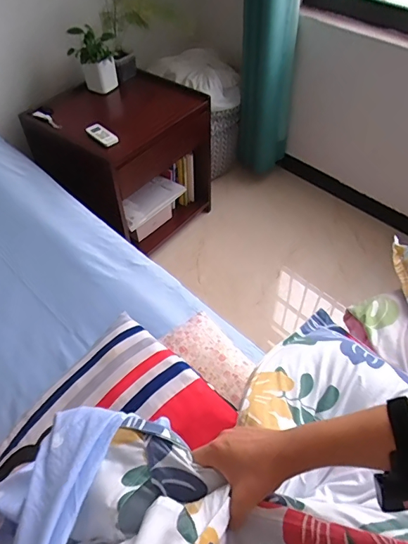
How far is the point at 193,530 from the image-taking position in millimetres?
403

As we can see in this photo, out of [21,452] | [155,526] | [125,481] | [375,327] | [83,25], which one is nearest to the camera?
[155,526]

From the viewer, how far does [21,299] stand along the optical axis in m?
1.116

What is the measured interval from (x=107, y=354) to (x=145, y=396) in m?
0.124

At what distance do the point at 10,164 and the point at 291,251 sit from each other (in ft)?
4.010

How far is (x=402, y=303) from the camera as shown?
1079mm

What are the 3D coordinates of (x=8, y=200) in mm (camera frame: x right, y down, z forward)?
(-605, -221, 1317)

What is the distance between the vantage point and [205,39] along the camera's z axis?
1.794 m

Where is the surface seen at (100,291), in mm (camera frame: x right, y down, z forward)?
(-270, 50, 1103)

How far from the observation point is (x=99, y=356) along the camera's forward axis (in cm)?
82.6

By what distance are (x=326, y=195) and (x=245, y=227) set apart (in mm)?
405

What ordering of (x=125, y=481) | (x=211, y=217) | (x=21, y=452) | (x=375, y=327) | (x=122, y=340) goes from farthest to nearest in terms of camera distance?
1. (x=211, y=217)
2. (x=375, y=327)
3. (x=122, y=340)
4. (x=21, y=452)
5. (x=125, y=481)

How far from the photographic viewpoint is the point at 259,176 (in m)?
2.075

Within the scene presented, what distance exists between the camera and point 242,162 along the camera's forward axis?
206.0 cm

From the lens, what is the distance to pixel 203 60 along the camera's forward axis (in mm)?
1849

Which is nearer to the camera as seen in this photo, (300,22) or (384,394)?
(384,394)

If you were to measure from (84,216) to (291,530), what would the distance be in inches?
43.03

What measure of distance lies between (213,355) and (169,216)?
44.21 inches

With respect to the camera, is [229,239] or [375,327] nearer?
[375,327]

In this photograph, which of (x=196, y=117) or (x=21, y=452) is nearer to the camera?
(x=21, y=452)

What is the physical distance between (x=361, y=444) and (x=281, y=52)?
1608mm

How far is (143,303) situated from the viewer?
108.9 centimetres

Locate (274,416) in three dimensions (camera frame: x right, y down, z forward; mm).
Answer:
(92, 187, 550)
